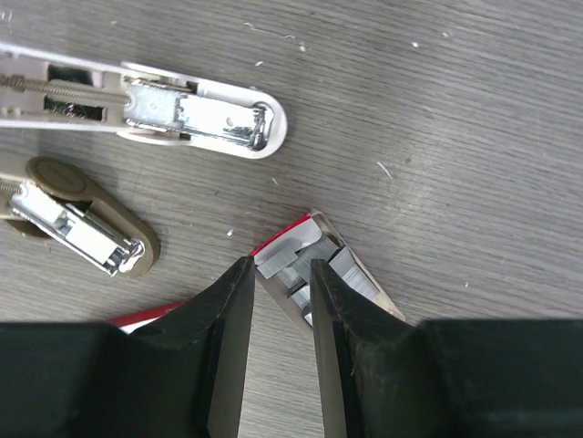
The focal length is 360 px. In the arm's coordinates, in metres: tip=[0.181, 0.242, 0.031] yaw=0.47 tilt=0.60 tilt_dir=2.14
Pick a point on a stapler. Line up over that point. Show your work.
Stapler: at (49, 200)
Where the gripper would land: (283, 256)
Offset right in the image ≈ -0.096 m
Offset up in the image ≈ 0.027 m
Image right, in the arm's axes = (cos(yaw), sin(yaw)) = (cos(0.47), sin(0.47)) = (0.892, 0.453)
Image up, in the arm's axes = (-sin(yaw), cos(yaw)) = (-0.453, 0.892)
Move = offset right × image right + offset up × image up = -0.096 × (0.892, 0.453) + 0.027 × (-0.453, 0.892) = (-0.098, -0.019) m
Target = tip + move = (0.181, 0.242) + (-0.098, -0.019) = (0.083, 0.223) m
Distance to move = √((-0.098)² + (-0.019)²) = 0.100 m
Lined up before moving (within 0.02 m)? 0.100 ≥ 0.02, so no
